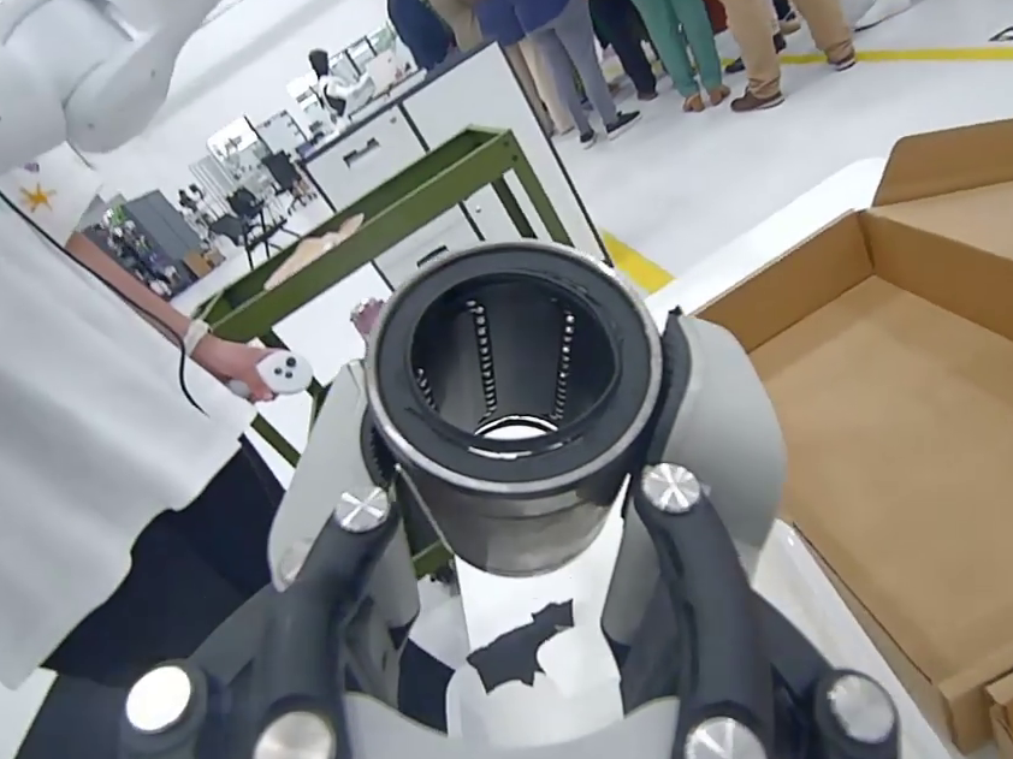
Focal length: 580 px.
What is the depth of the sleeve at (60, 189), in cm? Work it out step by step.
True span ≈ 8.5 cm
Opposite edges: (24, 216), (90, 168)
Apparent span = √((90 - 24)² + (216 - 168)²) = 82 px
Distance from the camera = focal length × true span / apparent span = 580 × 8.5 / 82 = 60.1 cm
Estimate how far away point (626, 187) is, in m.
2.89
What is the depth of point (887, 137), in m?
1.88
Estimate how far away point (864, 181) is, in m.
0.60
